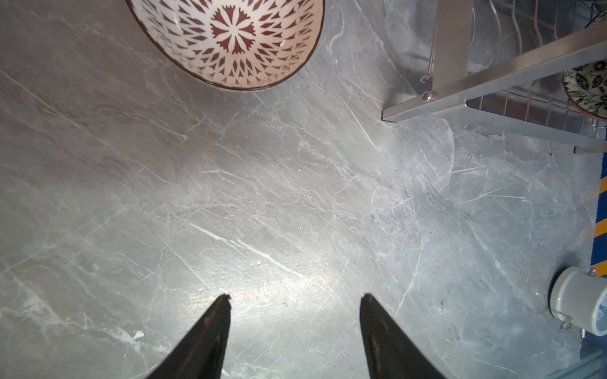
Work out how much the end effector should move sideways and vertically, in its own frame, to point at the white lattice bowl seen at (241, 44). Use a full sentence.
The in-plane displacement from the gripper axis to the white lattice bowl seen at (241, 44) amounts to 44 millimeters left and 106 millimeters up.

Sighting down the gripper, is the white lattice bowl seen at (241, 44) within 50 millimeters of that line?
no

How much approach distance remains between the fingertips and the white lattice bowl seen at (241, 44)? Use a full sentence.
The approach-axis offset between the TCP and the white lattice bowl seen at (241, 44) is 135 millimeters.

